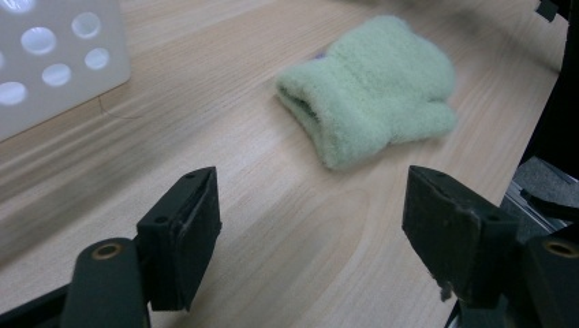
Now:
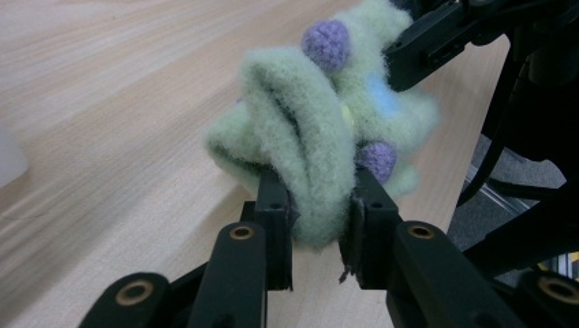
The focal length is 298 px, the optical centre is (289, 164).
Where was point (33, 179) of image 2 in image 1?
[132, 88]
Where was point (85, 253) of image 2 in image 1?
[172, 154]
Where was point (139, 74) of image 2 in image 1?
[220, 17]
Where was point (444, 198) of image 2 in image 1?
[502, 165]
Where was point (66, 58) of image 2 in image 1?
out of view
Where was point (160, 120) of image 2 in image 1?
[237, 57]
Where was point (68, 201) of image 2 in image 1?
[160, 110]
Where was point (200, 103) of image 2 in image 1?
[272, 48]
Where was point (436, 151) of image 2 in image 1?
[494, 122]
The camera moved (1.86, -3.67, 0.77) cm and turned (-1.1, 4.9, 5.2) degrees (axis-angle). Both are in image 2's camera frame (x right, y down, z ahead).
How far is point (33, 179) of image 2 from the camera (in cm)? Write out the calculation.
Match in image 1: (132, 88)
Lens distortion: small
Without the rotation = (132, 88) rotated by (1.1, -4.9, -5.2) degrees = (90, 94)
Disparity in y = 94 − 179 = -85 px
Pixels from centre = 94 − 164 = -70 px
Depth = (focal length × move down − pixels from centre × move ahead) / disparity = (298 × (-3.67) − (-70) × 0.77) / (-85) = (-1093.66 − (-53.9)) / (-85) = -1039.76 / (-85) = 12.2 cm
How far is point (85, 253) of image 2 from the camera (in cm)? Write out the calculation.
Match in image 1: (172, 154)
Lens distortion: small
Without the rotation = (172, 154) rotated by (1.1, -4.9, -5.2) degrees = (141, 160)
Disparity in y = 160 − 253 = -93 px
Pixels from centre = 160 − 164 = -4 px
Depth = (focal length × move down − pixels from centre × move ahead) / disparity = (298 × (-3.67) − (-4) × 0.77) / (-93) = (-1093.66 − (-3.08)) / (-93) = -1090.58 / (-93) = 11.7 cm
